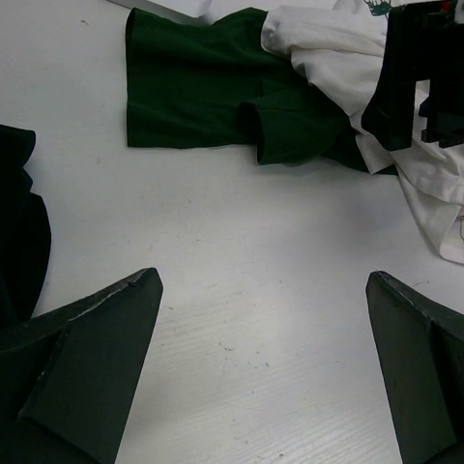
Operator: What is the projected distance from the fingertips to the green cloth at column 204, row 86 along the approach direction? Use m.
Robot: 0.296m or so.
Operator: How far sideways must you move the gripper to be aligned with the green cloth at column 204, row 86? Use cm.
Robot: Estimate: 7.3cm left.
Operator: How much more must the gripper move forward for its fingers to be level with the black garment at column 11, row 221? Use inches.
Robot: Estimated 3.3in.
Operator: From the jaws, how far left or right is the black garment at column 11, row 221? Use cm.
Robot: 17.3cm left, roughly.
